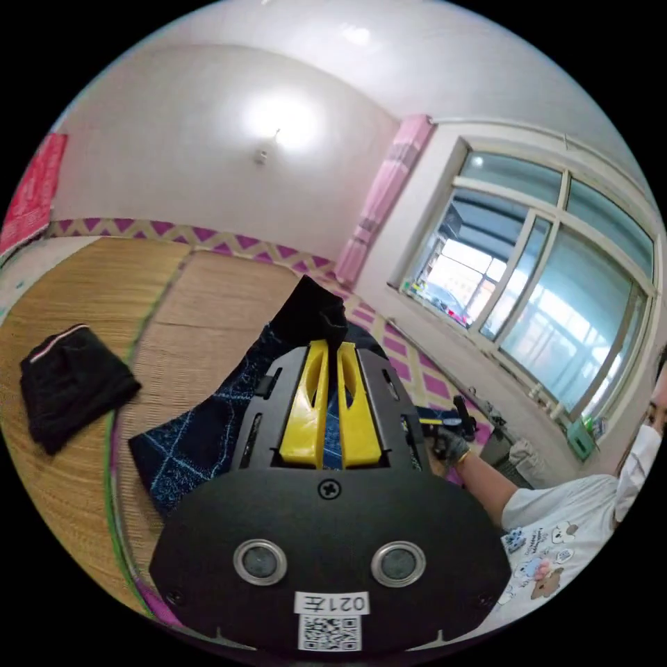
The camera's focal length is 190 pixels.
How much depth separates the point at (497,340) from the point at (343,200)? Depth difference is 0.60 m.
Let me know whether the point at (338,163) is farther from the camera than 0.7 m. Write 1 for yes and 0 for no. 1
the camera and the point at (210,215) less than 0.74 m apart? Write 1 for yes and 0 for no. 0
Which lies at the greater depth: the point at (390,189) or the point at (454,365)? The point at (390,189) is further.
